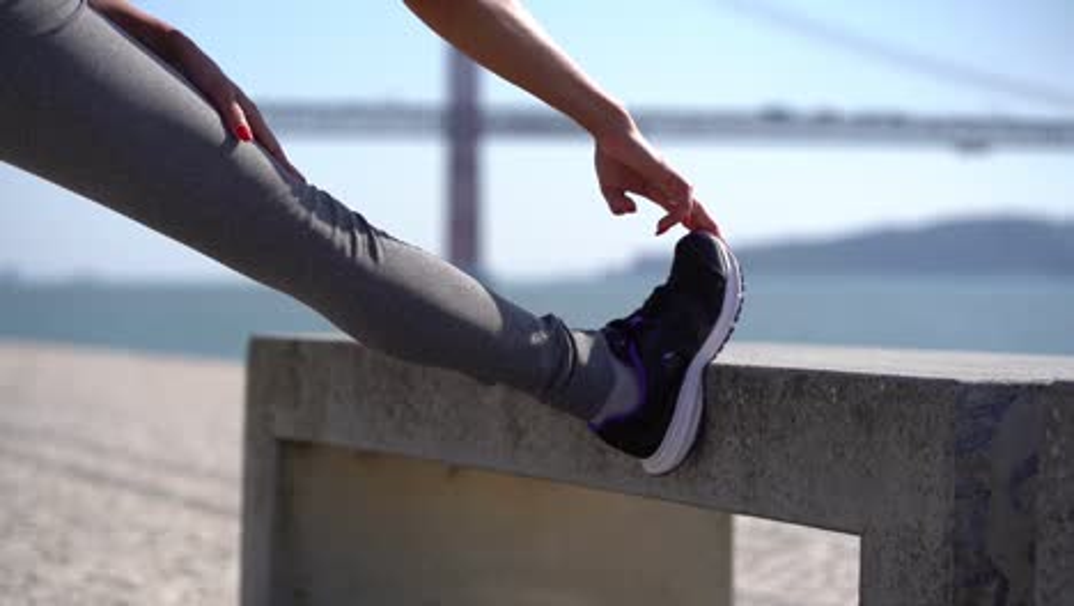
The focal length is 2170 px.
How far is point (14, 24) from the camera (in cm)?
191.7
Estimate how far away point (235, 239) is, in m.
2.07
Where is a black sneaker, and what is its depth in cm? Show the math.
Pixel: (673, 352)
Opposite edges: (643, 467), (712, 237)
Size in the image = √((712 − 643)² + (467 − 237)²) = 240 px
Physical size ≈ 25.1 cm
Depth = focal length × physical size / size in the image = 2170 × 25.1 / 240 = 226.9 cm
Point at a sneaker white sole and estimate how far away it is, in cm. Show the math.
Pixel: (696, 375)
Opposite edges: (662, 474), (737, 260)
Size in the image = √((737 − 662)² + (474 − 260)²) = 227 px
Physical size ≈ 23.4 cm
Depth = focal length × physical size / size in the image = 2170 × 23.4 / 227 = 223.7 cm
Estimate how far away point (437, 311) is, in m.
2.14
